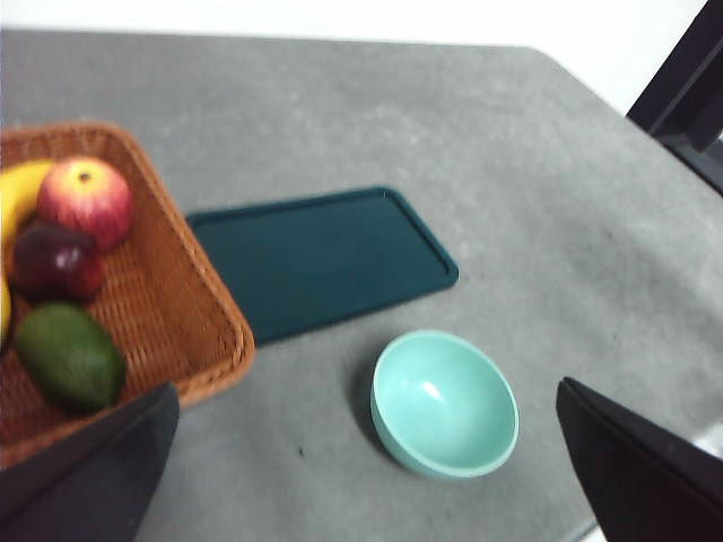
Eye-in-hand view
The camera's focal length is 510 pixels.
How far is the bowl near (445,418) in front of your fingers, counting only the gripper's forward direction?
Still 26.4 cm.

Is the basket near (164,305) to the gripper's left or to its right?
Left, I think.

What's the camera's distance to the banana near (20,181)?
Its depth is about 41.4 cm.

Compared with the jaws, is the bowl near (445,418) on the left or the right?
Right, as far as I can tell.

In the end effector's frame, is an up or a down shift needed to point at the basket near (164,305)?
Shift down.

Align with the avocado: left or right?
For the avocado, it's left.

